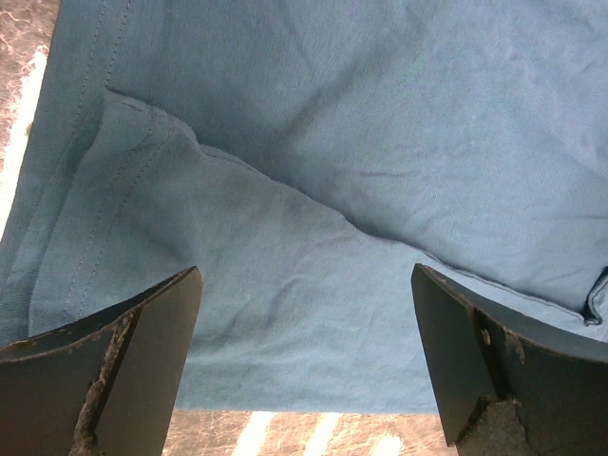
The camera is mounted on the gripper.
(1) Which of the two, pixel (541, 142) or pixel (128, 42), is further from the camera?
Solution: Pixel (541, 142).
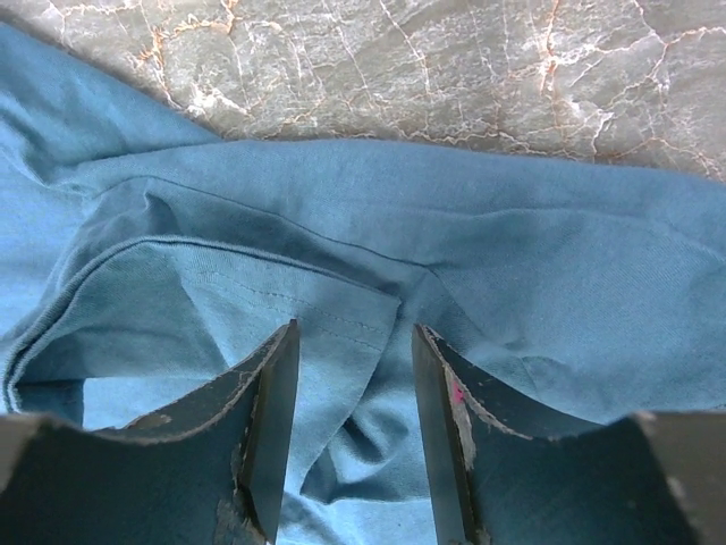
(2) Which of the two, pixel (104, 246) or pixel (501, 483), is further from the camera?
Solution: Pixel (104, 246).
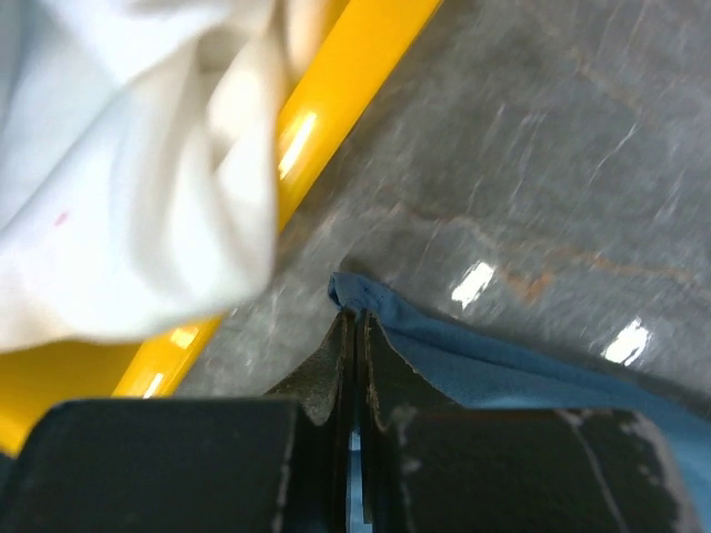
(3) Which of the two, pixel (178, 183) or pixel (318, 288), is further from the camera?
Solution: Pixel (318, 288).
